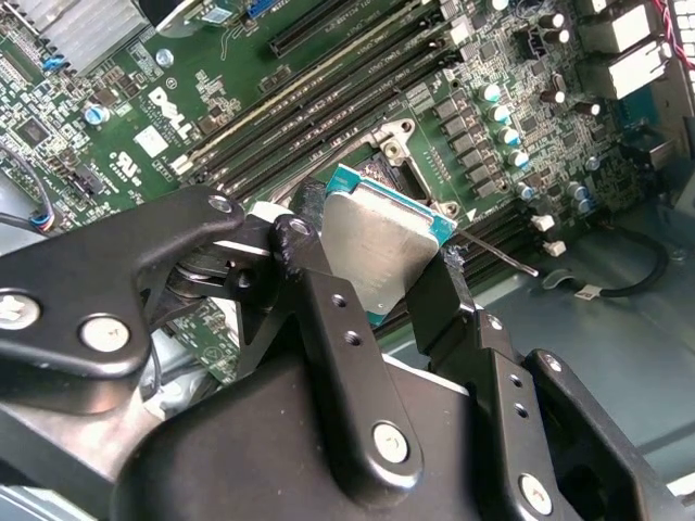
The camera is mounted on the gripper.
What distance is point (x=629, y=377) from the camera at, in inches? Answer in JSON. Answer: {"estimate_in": 7.5}
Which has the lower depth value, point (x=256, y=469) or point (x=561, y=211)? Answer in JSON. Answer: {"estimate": "point (x=256, y=469)"}
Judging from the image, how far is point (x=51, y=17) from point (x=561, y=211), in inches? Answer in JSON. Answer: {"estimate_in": 11.0}
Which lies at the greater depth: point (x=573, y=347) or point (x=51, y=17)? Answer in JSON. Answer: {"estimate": "point (x=573, y=347)"}
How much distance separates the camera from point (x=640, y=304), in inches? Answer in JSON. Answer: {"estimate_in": 8.4}
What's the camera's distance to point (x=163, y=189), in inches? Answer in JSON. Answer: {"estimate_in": 9.2}
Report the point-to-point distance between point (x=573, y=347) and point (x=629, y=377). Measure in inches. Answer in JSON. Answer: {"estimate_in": 1.2}
